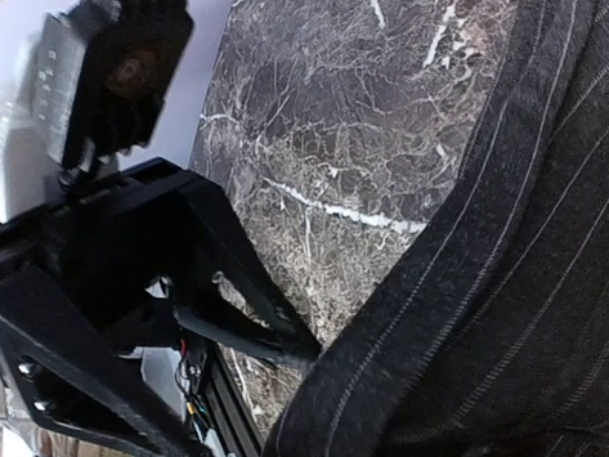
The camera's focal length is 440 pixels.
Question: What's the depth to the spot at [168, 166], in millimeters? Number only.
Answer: 178

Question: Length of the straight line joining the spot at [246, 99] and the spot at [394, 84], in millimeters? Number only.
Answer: 232

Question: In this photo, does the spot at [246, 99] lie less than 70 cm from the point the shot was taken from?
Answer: Yes

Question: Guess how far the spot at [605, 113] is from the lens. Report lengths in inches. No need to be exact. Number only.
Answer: 4

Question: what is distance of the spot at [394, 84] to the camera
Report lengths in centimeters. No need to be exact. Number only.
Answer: 25

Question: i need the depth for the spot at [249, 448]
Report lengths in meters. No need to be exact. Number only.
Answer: 0.35

